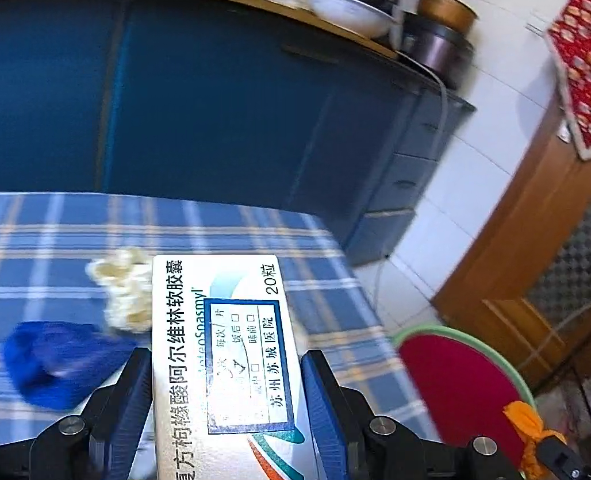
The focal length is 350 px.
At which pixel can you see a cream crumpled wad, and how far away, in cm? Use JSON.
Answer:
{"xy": [123, 291], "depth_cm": 22.7}

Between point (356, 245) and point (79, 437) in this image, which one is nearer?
point (79, 437)

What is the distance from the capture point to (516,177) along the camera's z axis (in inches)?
43.20

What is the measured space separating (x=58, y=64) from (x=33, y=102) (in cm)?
6.8

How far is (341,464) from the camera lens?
70mm

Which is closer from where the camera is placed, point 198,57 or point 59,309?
point 59,309

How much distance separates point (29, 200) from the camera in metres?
0.302

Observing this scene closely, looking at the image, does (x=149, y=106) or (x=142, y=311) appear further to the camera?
(x=149, y=106)

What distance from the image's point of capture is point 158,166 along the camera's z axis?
0.599 meters

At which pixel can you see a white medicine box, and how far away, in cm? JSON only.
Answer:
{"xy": [228, 372], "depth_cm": 10.8}

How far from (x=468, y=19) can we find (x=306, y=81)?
2.575 ft

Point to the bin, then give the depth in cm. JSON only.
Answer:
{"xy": [458, 378], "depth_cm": 45.0}

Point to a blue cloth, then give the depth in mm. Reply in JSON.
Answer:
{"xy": [55, 365], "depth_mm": 162}

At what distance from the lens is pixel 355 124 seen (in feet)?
2.854

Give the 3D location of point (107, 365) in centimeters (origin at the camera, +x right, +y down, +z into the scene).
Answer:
(-11.1, 7.6, 18.2)

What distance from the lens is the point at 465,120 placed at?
48.72 inches

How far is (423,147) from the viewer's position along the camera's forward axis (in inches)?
46.44

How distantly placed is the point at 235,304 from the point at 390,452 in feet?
0.246

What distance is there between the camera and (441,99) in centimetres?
104.9

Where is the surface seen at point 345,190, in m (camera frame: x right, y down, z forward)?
(0.149, -0.146, 1.040)

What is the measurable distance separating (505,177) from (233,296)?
4.456ft
